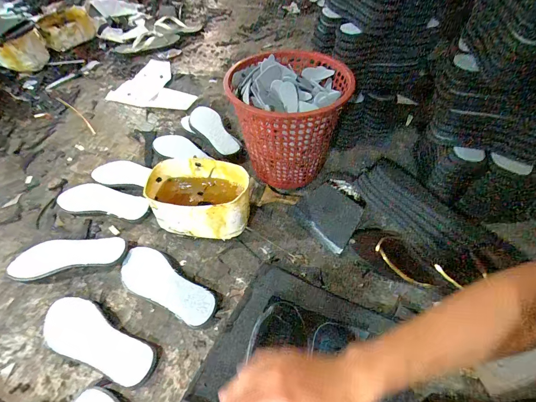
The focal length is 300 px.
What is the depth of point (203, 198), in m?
0.586
